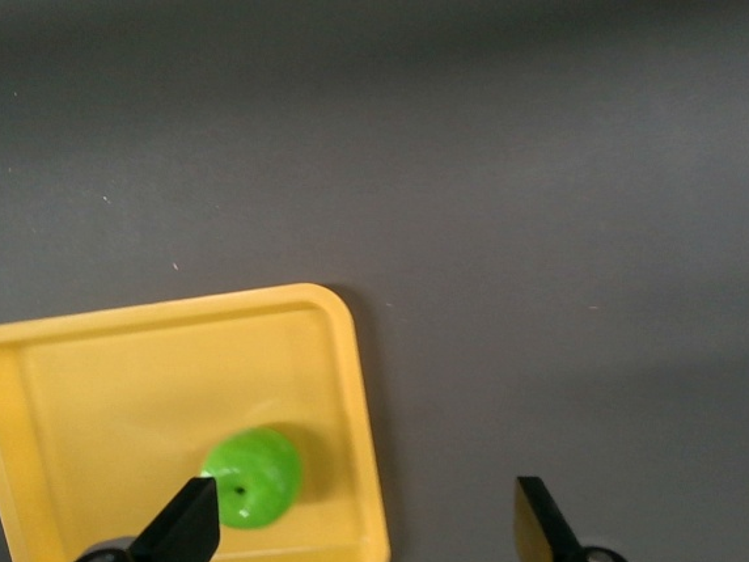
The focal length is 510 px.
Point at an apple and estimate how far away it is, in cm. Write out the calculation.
Location: (253, 465)
Endpoints: (238, 434), (273, 522)
Size in the image = √((273 − 238)² + (522 − 434)²) = 95 px
True size ≈ 7.2 cm
Depth = focal length × true size ÷ size in the image = 510 × 7.2 ÷ 95 = 38.7 cm
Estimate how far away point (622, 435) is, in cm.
42.9
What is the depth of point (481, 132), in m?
0.394
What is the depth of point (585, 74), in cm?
38.3
